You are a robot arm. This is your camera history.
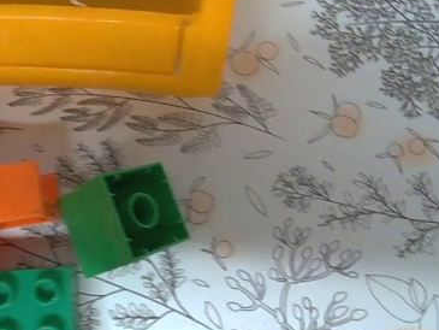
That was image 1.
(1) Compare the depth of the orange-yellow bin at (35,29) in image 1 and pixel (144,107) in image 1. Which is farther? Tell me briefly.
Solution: Pixel (144,107) in image 1 is the farther one.
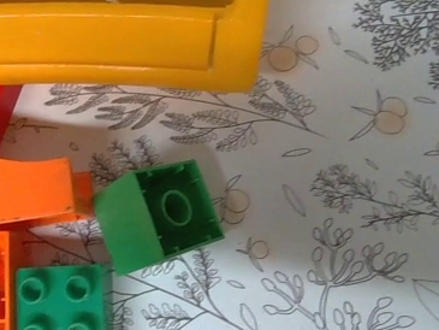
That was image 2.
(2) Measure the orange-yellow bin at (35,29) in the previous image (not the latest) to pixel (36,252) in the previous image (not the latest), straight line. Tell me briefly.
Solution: They're about 8.4 centimeters apart.
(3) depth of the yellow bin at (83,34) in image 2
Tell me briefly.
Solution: 15.1 centimeters.
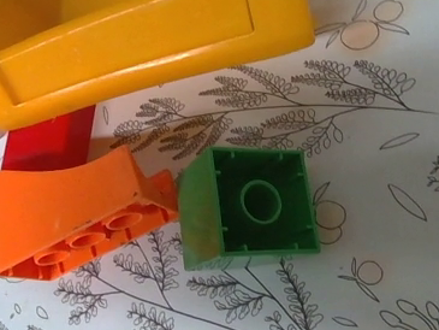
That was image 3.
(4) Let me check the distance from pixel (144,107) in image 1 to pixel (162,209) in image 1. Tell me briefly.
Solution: roughly 4.4 centimeters
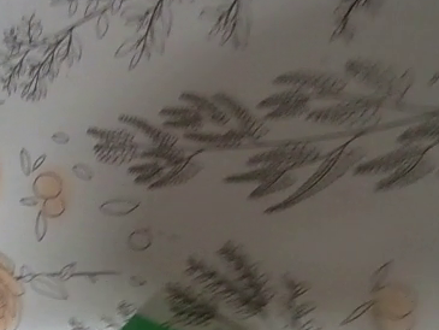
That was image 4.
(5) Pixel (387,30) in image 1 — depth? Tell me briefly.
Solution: The camera is 20.9 centimeters from pixel (387,30) in image 1.
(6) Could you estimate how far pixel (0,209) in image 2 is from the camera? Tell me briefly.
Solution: It's 15.0 centimeters away.
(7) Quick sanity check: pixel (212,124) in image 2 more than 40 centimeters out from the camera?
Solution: no
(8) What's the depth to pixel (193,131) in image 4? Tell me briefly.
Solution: About 13.2 centimeters.
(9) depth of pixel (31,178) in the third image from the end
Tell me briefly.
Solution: Somewhere near 15.2 centimeters.
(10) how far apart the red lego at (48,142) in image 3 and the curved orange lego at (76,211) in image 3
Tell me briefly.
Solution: ~4.5 centimeters
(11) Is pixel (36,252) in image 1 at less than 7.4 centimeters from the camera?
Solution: no
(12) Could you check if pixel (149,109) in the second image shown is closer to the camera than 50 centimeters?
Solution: yes
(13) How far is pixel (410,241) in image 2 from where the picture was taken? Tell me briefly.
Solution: The depth is 18.4 centimeters.
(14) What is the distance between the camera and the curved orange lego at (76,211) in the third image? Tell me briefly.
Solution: It's roughly 14.4 centimeters from the lens.
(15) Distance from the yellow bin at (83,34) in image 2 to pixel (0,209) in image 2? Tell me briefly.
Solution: Straight line: 6.5 centimeters.
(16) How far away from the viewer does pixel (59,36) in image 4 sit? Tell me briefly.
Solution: About 13.5 centimeters from the camera.
